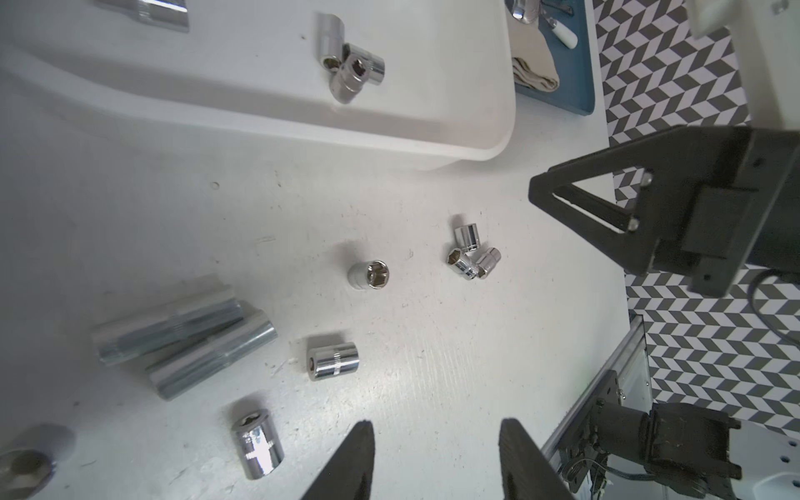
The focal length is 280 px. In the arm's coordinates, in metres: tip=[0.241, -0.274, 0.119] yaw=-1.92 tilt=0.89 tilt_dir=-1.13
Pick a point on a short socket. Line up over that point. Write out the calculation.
Short socket: at (333, 361)
Going straight down, the gripper lands at: (320, 371)
Gap right in the picture ≈ 0.007 m
Gap up in the picture ≈ 0.005 m
Picture right, in the arm's axes = (cos(yaw), sin(yaw)) = (cos(-1.92), sin(-1.92)) = (-0.342, -0.940)
Picture up, in the arm's axes = (-sin(yaw), cos(yaw)) = (0.940, -0.342)
Move = gap right · picture right + gap up · picture up = 0.007 · (-0.342, -0.940) + 0.005 · (0.940, -0.342) = (0.002, -0.008) m
Target = tip + move = (0.241, -0.274) + (0.002, -0.008) = (0.243, -0.282) m
Length of the move = √(0.002² + (-0.008)²) = 0.008 m
Lined up before moving (within 0.02 m)? 0.008 < 0.02, so yes
